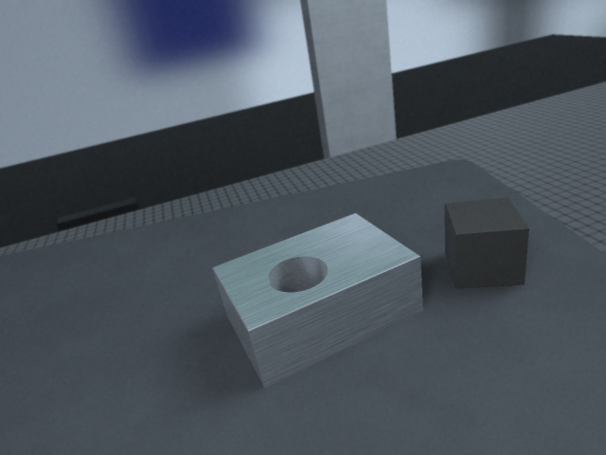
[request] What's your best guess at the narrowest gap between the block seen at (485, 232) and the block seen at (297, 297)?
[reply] 2.8 cm
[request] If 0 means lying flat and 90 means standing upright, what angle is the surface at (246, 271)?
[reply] 0 deg
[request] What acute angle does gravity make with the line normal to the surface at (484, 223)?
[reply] 0 deg
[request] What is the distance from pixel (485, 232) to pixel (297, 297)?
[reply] 11.2 cm
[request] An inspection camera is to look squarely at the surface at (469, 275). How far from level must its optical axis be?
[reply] 0 deg
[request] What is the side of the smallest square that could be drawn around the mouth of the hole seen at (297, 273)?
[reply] 3.4 cm
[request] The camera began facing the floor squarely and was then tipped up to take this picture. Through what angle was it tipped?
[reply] 62 deg
